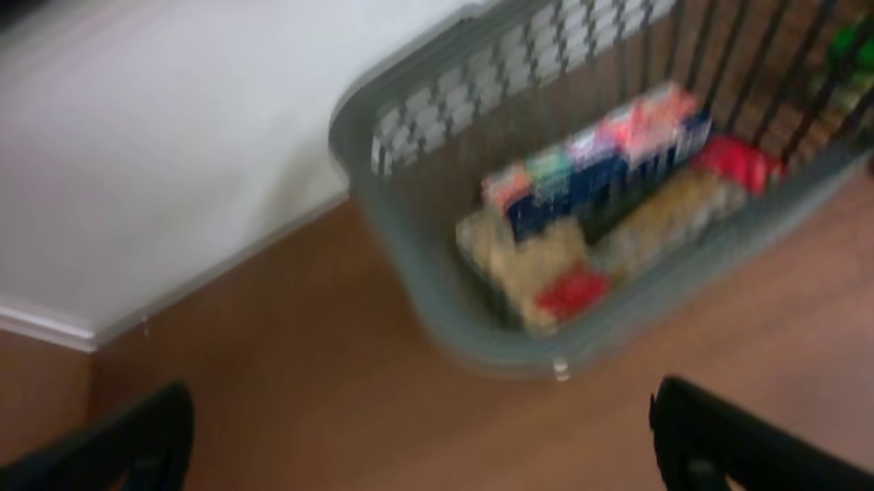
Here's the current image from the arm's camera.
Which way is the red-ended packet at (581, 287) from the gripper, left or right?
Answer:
right
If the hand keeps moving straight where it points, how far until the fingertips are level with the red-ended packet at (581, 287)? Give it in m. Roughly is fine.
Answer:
0.31
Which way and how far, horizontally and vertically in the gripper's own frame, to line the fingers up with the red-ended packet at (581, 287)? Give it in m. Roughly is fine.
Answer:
right: 0.14, down: 0.16
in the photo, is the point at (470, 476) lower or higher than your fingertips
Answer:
lower
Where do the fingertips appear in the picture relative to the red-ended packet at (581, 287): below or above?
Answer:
below
